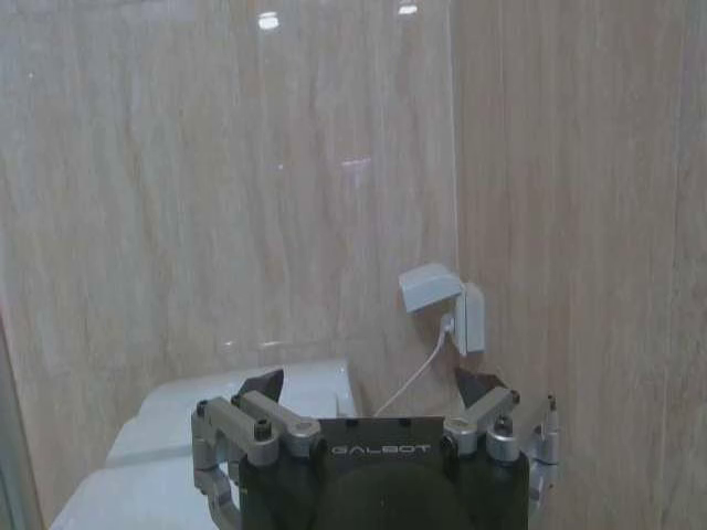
Input: Give the depth of the point at (x=224, y=456) relative to the camera. [centimetres] Return JSON.
Output: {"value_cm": 16.1}
Input: Farther one, the point at (x=69, y=289) or the point at (x=405, y=464)? Return JSON.
Output: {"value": "point at (x=69, y=289)"}
Input: What's the depth to the point at (x=151, y=45) (centimetres)? Return JSON.
Output: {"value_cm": 75.8}
Input: Estimate, in the real 3D scene, the distance from the point at (x=330, y=317) to the point at (x=405, y=464). [centimetres] Return JSON.
Output: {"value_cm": 72.9}
Input: What's the distance to the point at (x=440, y=309) from the camera position (centimetres)? Return JSON.
Output: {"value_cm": 84.1}
